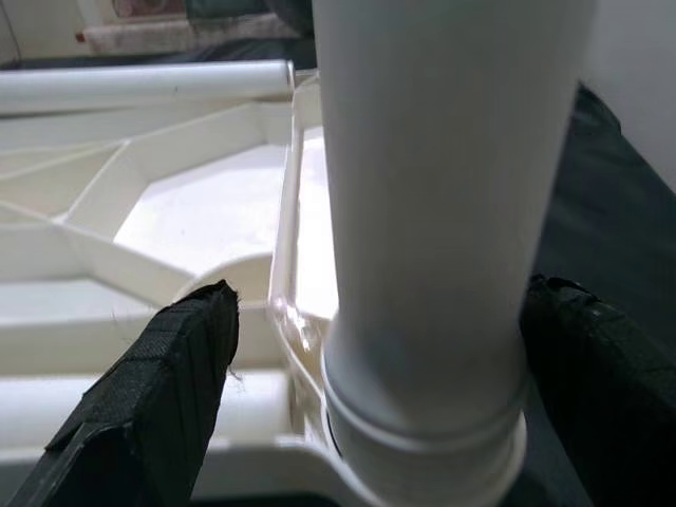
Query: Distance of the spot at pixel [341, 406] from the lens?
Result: The depth is 0.084 m.
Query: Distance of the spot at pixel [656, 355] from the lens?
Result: The depth is 0.067 m.
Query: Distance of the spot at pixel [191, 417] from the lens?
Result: The depth is 0.076 m.
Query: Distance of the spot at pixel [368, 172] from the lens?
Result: The depth is 0.060 m.
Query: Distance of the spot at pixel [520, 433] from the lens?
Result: The depth is 0.084 m.
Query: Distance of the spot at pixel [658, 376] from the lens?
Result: The depth is 0.063 m.
